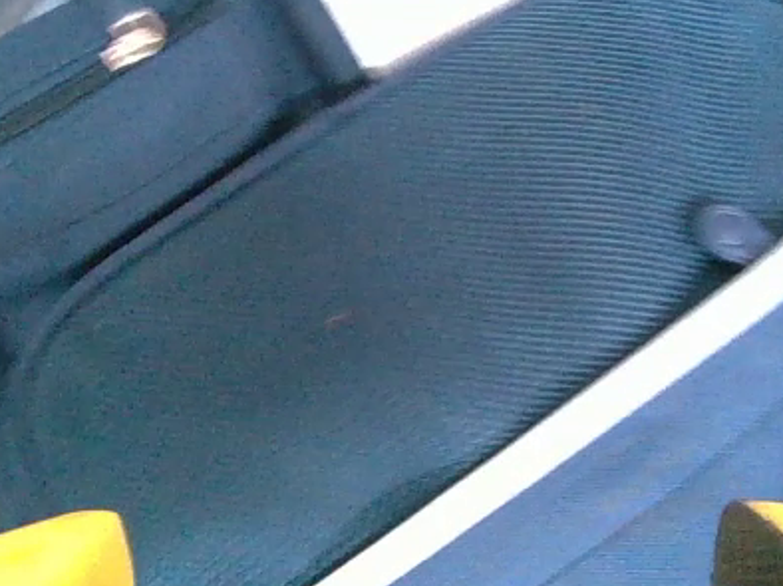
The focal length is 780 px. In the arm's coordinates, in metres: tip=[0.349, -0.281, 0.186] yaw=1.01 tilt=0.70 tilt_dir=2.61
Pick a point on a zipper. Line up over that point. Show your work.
Zipper: pixel (201, 4)
Spot straight below the gripper: (434, 499)
Gap right in the picture ≈ -0.065 m
Gap up in the picture ≈ 0.140 m
Picture right, in the arm's axes = (cos(yaw), sin(yaw)) = (cos(1.01), sin(1.01)) = (0.532, 0.847)
Picture up, in the arm's axes = (-sin(yaw), cos(yaw)) = (-0.847, 0.532)
Move = gap right * picture right + gap up * picture up = -0.065 * (0.532, 0.847) + 0.140 * (-0.847, 0.532) = (-0.153, 0.019) m
New position = tip + move = (0.349, -0.281) + (-0.153, 0.019) = (0.196, -0.262) m
Length of the move = sqrt((-0.153)^2 + 0.019^2) = 0.154 m
Lined up before moving (within 0.02 m)? 0.154 >= 0.02, so no
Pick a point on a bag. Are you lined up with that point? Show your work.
Bag: pixel (287, 227)
Spot straight below the gripper: (434, 499)
Gap right in the picture ≈ -0.036 m
Gap up in the picture ≈ 0.066 m
Picture right, in the arm's axes = (cos(yaw), sin(yaw)) = (cos(1.01), sin(1.01)) = (0.532, 0.847)
Picture up, in the arm's axes = (-sin(yaw), cos(yaw)) = (-0.847, 0.532)
Move = gap right * picture right + gap up * picture up = -0.036 * (0.532, 0.847) + 0.066 * (-0.847, 0.532) = (-0.075, 0.005) m
New position = tip + move = (0.349, -0.281) + (-0.075, 0.005) = (0.274, -0.276) m
Length of the move = sqrt((-0.075)^2 + 0.005^2) = 0.075 m
Lined up (within 0.02 m)? 0.075 >= 0.02, so no
